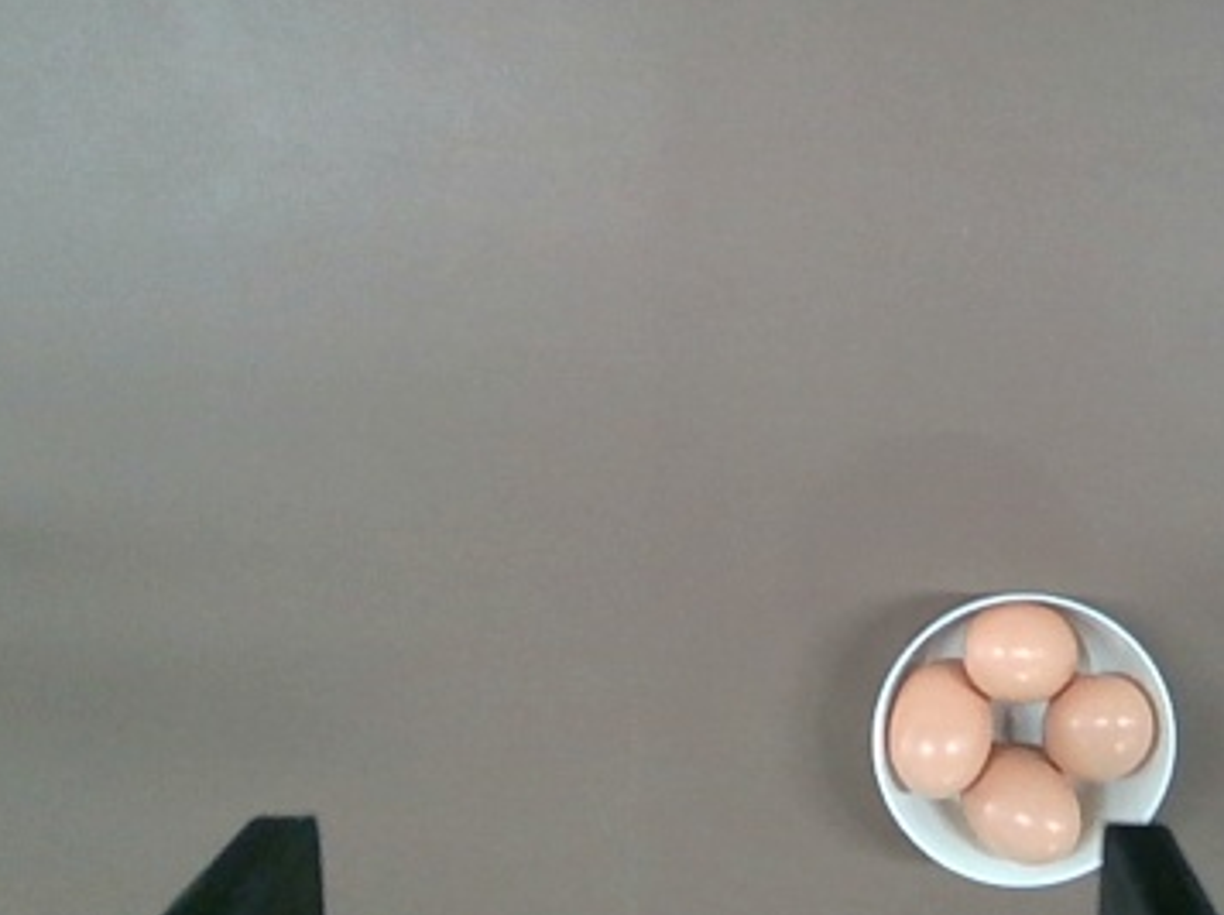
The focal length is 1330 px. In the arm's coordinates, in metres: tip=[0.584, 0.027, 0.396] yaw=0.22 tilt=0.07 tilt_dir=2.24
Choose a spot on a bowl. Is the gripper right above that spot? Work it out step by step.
Bowl: at (1026, 735)
Going straight down, the gripper lands at: (806, 461)
Gap right in the picture ≈ 0.089 m
Gap up in the picture ≈ -0.110 m
Picture right, in the arm's axes = (cos(yaw), sin(yaw)) = (cos(0.22), sin(0.22)) = (0.976, 0.218)
Picture up, in the arm's axes = (-sin(yaw), cos(yaw)) = (-0.218, 0.976)
Move = gap right × picture right + gap up × picture up = 0.089 × (0.976, 0.218) + (-0.110) × (-0.218, 0.976) = (0.111, -0.088) m
New position = tip + move = (0.584, 0.027) + (0.111, -0.088) = (0.695, -0.061) m
Length of the move = √(0.111² + (-0.088)²) = 0.142 m
Lined up (within 0.02 m)? 0.142 ≥ 0.02, so no
